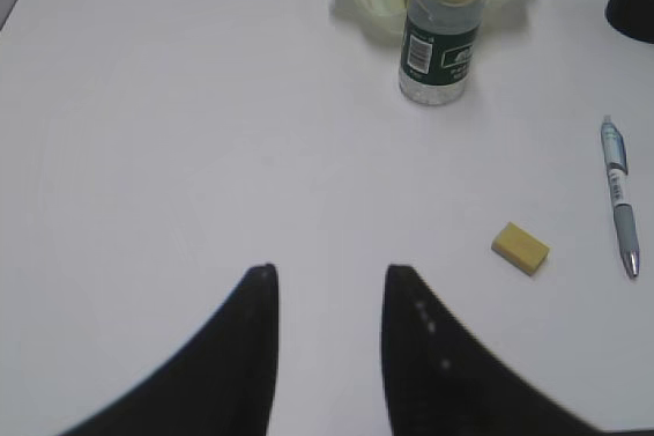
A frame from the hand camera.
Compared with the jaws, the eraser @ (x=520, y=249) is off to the right.
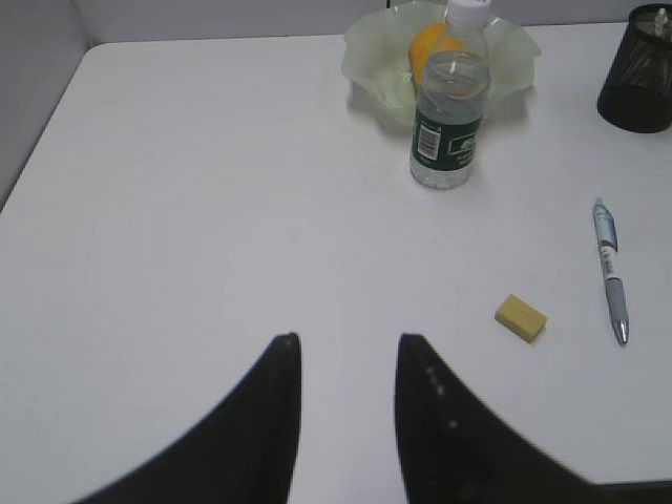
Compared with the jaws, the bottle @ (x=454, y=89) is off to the right.
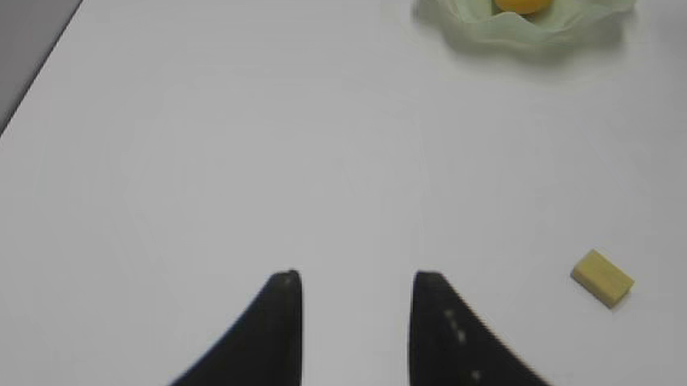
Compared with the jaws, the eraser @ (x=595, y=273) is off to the right.
